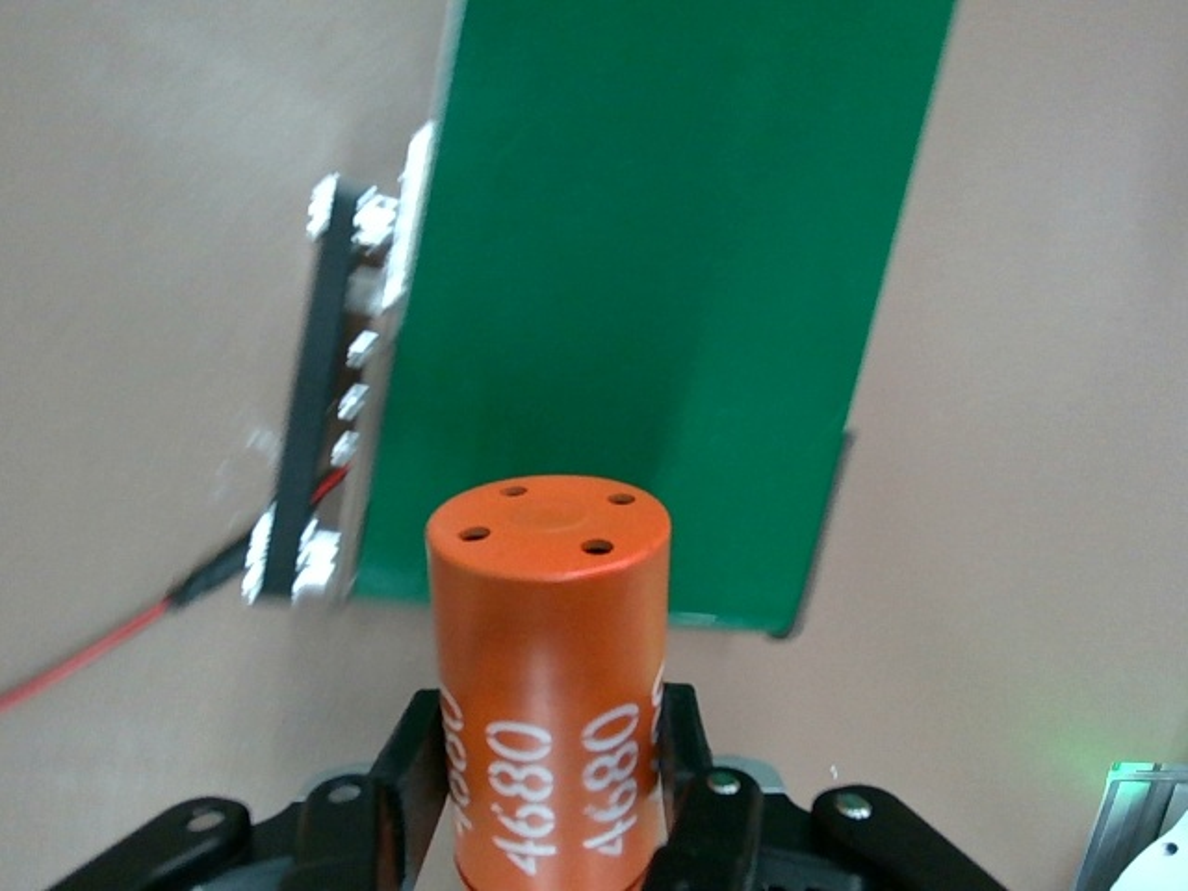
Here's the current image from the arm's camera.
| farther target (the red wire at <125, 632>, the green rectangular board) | The red wire |
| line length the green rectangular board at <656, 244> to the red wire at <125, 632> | 23 cm |
